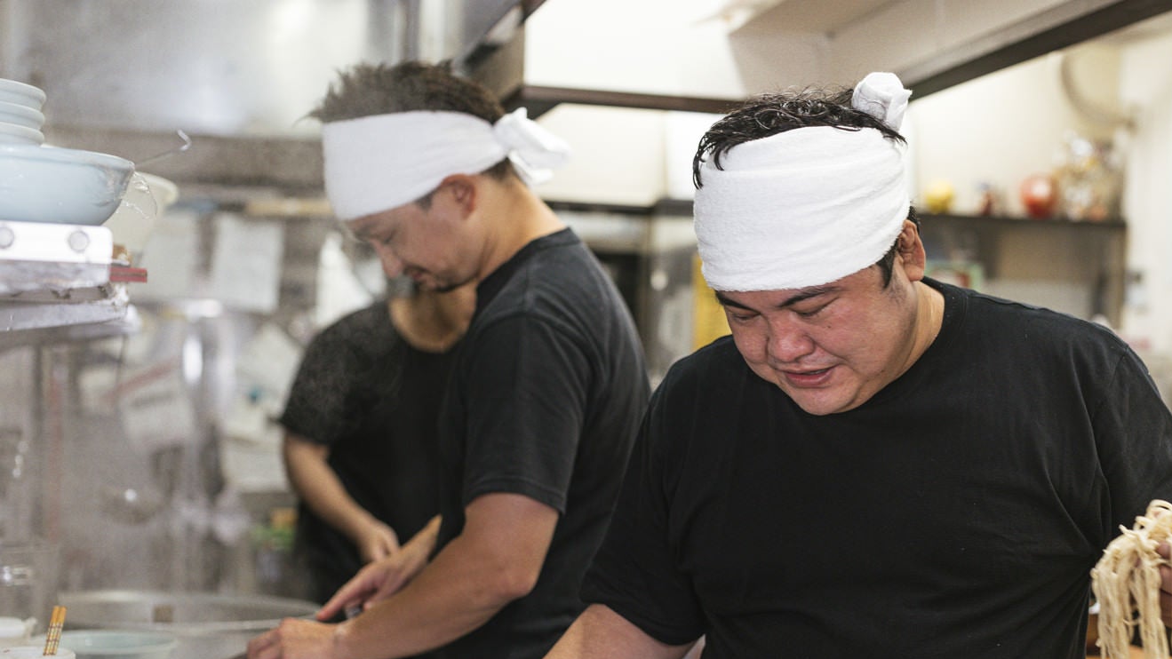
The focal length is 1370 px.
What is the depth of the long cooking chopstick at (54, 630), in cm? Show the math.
Endpoints: (60, 605), (48, 656)
True span ≈ 6.7 cm
Span in pixels = √((60 - 48)² + (656 - 605)²) = 52 px
Depth = focal length × true span / span in pixels = 1370 × 6.7 / 52 = 176.5 cm
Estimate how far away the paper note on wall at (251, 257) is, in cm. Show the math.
Endpoints: (251, 219), (241, 310)
True span ≈ 27.5 cm
Span in pixels = √((251 - 241)² + (310 - 219)²) = 92 px
Depth = focal length × true span / span in pixels = 1370 × 27.5 / 92 = 409.5 cm
